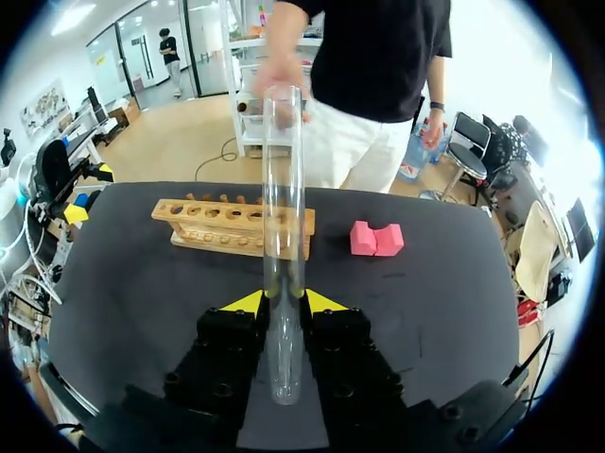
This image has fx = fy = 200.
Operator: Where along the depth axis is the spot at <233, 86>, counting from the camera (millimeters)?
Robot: 1138 mm
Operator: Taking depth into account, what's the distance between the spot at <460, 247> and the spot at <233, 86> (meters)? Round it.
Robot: 1.51 m
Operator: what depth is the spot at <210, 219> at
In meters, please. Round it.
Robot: 0.25 m
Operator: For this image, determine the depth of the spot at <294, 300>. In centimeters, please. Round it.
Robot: 10 cm
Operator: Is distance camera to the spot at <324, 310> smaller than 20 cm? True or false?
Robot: true
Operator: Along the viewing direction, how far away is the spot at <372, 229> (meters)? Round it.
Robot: 0.32 m
